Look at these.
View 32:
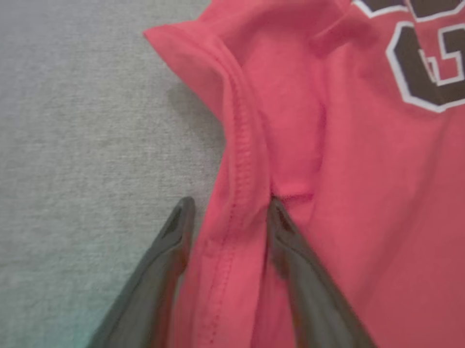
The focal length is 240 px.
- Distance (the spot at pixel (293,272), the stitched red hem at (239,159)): 4.4 centimetres
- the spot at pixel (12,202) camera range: 9.2 centimetres
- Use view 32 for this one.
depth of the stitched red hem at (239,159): 9.2 centimetres
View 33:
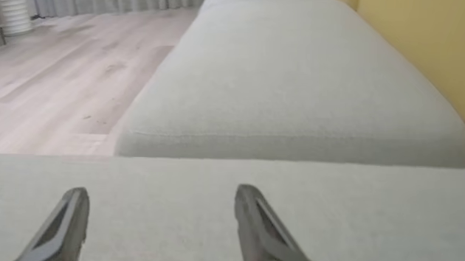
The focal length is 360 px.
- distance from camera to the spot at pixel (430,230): 32.4 centimetres
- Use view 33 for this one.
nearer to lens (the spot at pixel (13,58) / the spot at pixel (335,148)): the spot at pixel (335,148)
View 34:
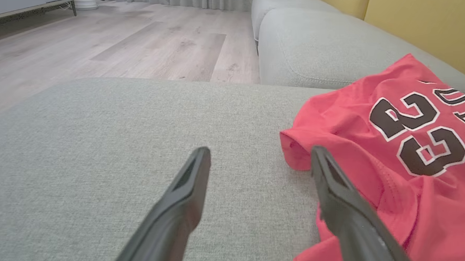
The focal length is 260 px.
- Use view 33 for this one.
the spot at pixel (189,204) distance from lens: 34.2 centimetres
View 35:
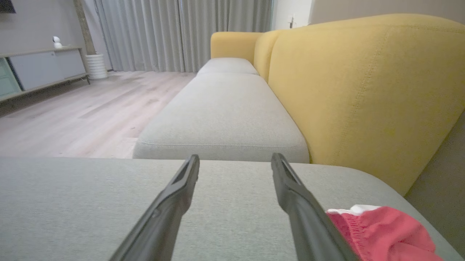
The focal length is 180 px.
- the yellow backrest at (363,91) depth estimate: 39.4 centimetres
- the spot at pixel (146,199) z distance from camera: 27.7 centimetres
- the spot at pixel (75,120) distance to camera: 144.1 centimetres
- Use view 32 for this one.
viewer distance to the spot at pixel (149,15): 16.5 centimetres
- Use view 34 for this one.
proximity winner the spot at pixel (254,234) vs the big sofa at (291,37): the spot at pixel (254,234)
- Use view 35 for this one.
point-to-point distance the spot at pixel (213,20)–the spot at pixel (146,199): 354.0 centimetres
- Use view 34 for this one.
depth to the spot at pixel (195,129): 29.9 centimetres
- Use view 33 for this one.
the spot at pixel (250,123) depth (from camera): 58.3 centimetres
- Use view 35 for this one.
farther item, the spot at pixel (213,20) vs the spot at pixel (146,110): the spot at pixel (213,20)
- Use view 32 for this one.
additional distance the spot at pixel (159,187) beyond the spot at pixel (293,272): 2.9 centimetres
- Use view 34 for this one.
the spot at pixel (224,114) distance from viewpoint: 32.8 centimetres
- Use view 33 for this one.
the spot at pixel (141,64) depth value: 204.6 centimetres
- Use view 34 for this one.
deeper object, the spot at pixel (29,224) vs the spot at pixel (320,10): the spot at pixel (320,10)
